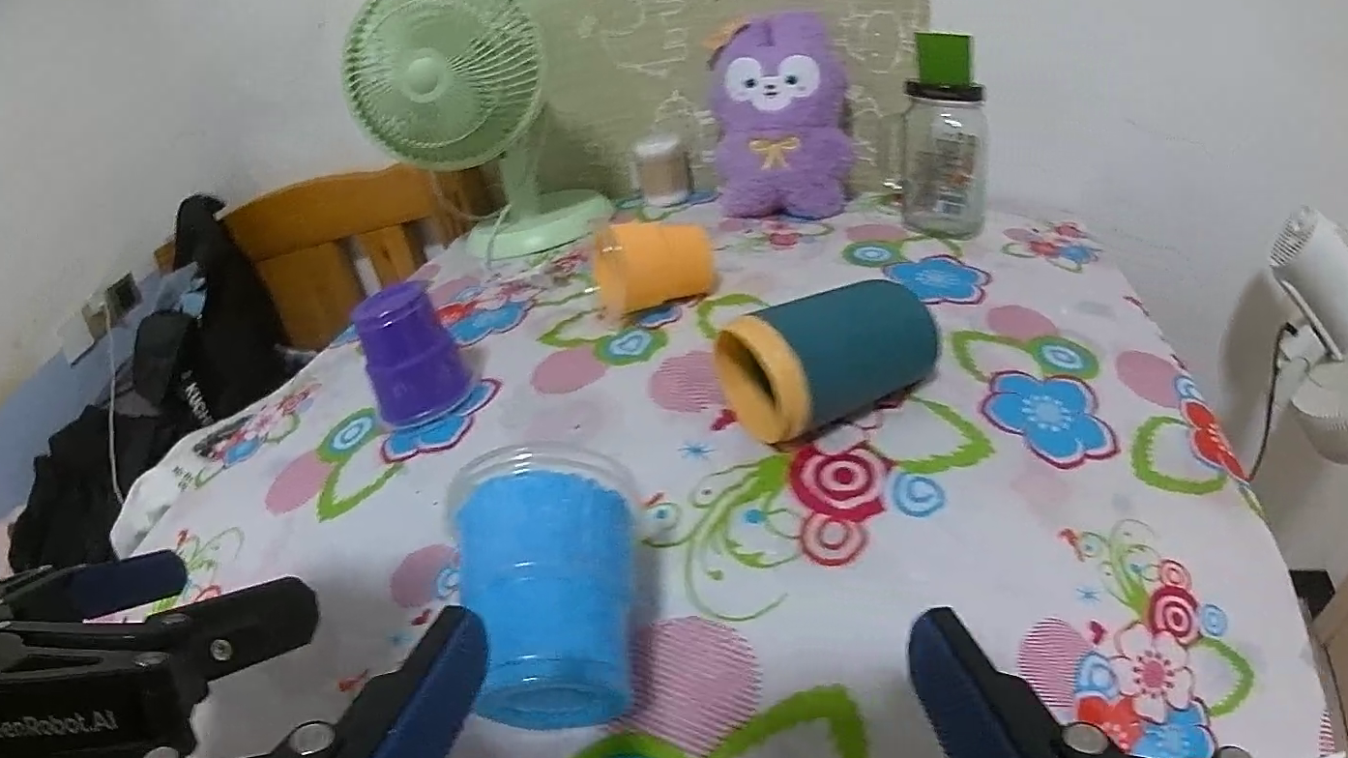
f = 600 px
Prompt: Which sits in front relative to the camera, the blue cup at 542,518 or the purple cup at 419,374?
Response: the blue cup

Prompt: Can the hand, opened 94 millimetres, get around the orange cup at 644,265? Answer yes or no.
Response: yes

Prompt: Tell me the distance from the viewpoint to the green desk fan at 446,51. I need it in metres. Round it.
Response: about 0.40 metres

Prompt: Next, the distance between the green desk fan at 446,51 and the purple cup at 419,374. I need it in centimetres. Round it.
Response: about 32 centimetres

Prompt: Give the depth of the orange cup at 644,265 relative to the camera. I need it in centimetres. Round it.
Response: about 39 centimetres

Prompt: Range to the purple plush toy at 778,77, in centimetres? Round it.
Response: about 49 centimetres

